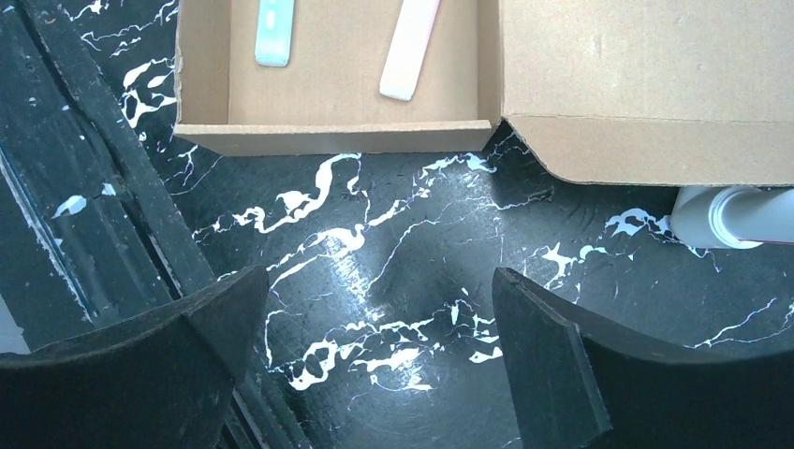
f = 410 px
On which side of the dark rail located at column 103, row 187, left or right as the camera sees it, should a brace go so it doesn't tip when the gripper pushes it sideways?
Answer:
left
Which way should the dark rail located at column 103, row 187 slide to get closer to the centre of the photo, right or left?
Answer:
right
